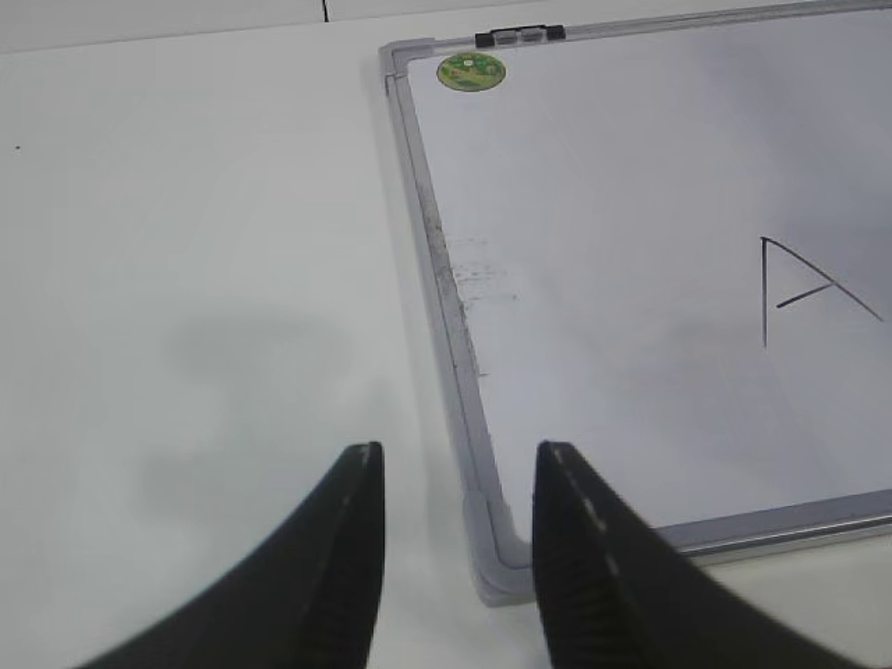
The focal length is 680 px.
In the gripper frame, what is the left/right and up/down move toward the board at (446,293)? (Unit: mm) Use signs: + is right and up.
-4, -62
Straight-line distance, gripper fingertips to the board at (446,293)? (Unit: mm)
285
